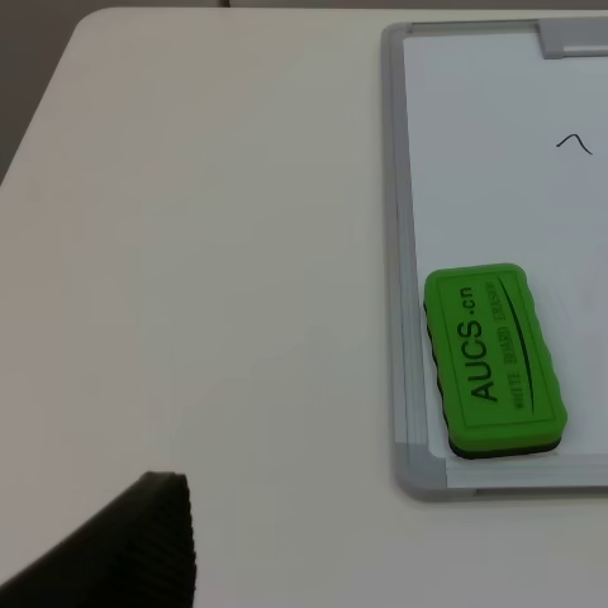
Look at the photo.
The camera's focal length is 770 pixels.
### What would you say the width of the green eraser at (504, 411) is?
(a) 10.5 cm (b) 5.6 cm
b

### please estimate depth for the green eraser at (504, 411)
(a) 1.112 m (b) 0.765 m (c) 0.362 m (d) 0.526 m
c

